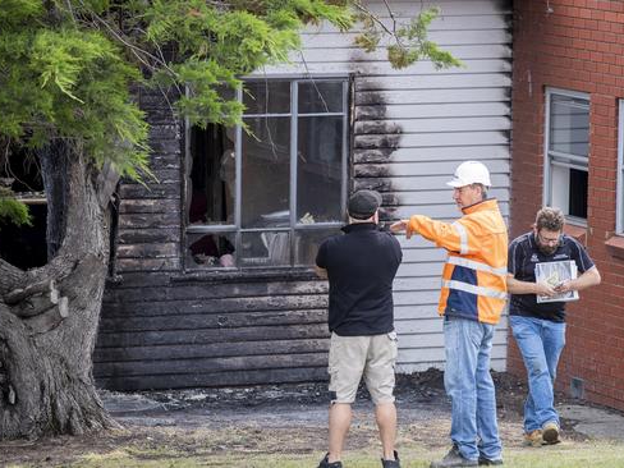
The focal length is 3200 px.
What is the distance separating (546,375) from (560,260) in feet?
2.82

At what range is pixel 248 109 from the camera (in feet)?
102

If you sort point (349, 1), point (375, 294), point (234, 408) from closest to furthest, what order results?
point (375, 294) < point (349, 1) < point (234, 408)

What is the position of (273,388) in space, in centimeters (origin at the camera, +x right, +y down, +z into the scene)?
(-39, 154, 3196)

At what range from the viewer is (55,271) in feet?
78.5

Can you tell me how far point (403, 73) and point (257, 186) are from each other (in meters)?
1.84

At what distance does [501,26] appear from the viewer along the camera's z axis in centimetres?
3242

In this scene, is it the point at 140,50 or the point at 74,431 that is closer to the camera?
the point at 140,50

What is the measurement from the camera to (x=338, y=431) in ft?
61.1

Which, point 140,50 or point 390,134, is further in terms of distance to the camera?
point 390,134

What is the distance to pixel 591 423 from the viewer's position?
2895cm

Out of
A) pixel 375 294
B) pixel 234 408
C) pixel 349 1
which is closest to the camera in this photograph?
pixel 375 294

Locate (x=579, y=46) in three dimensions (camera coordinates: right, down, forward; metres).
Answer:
(2.55, -1.78, 30.40)

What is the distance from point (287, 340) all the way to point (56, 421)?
850 centimetres

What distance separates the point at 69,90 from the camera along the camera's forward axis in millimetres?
16744

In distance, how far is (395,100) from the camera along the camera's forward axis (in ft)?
105

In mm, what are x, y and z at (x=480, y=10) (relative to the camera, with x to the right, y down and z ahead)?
(1695, -2250, 32207)

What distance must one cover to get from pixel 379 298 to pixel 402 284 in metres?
13.9

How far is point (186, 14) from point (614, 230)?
12.1 m

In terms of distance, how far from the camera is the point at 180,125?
30.7 metres

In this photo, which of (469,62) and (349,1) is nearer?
(349,1)

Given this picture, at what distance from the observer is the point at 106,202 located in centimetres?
2490

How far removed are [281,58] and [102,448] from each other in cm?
549
